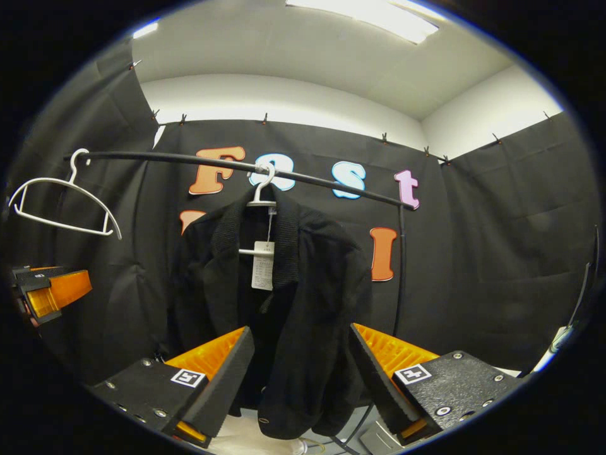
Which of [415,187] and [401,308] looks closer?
[401,308]

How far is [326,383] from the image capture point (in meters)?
0.208

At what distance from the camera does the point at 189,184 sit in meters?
0.948

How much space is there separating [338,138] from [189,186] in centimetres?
92.6

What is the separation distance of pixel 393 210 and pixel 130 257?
148.5 centimetres

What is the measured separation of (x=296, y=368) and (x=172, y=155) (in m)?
0.482

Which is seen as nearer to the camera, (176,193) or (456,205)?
(176,193)

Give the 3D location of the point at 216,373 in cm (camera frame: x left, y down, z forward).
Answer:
(4.6, 8.9, 7.4)

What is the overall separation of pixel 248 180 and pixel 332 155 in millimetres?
504

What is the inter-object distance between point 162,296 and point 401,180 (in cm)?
159.2

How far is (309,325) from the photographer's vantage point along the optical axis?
0.272 meters

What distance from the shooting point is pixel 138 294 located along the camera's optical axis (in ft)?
2.491

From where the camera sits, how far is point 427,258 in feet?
3.388

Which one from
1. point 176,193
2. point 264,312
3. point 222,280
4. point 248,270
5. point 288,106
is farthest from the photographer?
point 288,106

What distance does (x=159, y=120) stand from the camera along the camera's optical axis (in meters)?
0.945

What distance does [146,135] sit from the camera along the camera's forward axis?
83.6 centimetres

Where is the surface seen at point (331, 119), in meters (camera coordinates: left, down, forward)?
(-0.274, -1.158, 1.654)

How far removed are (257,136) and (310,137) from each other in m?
0.318

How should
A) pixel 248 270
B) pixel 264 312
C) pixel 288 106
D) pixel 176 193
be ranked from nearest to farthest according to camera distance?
pixel 264 312 < pixel 248 270 < pixel 176 193 < pixel 288 106

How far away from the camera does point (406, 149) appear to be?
3.953 ft

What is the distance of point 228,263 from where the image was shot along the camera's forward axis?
1.061 ft

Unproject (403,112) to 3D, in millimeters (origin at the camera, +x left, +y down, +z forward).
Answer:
(-1304, -1682, 1958)

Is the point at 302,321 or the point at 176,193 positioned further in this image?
the point at 176,193
